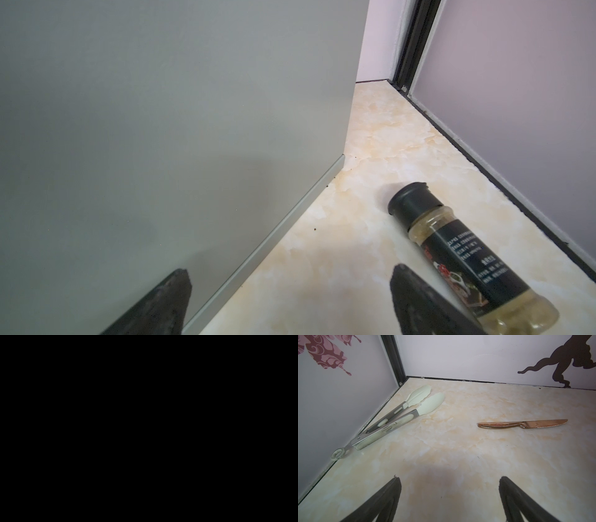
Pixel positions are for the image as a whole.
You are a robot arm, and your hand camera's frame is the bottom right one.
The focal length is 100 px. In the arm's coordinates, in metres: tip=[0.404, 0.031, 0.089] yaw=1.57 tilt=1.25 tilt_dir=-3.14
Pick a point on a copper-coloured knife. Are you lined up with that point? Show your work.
Copper-coloured knife: at (521, 424)
Spot straight below the gripper: (448, 503)
Offset right in the picture: about 0.172 m
Offset up in the picture: about 0.136 m
Picture right, in the arm's axes = (cos(yaw), sin(yaw)) = (cos(1.57), sin(1.57)) = (0.001, 1.000)
Picture up, in the arm's axes = (-sin(yaw), cos(yaw)) = (-1.000, 0.001)
Move = offset right * picture right + offset up * picture up = 0.172 * (0.001, 1.000) + 0.136 * (-1.000, 0.001) = (-0.136, 0.172) m
New position = tip + move = (0.404, 0.031) + (-0.136, 0.172) = (0.268, 0.203) m
Length of the move = sqrt((-0.136)^2 + 0.172^2) = 0.219 m
Lined up (within 0.02 m)? 0.219 >= 0.02, so no
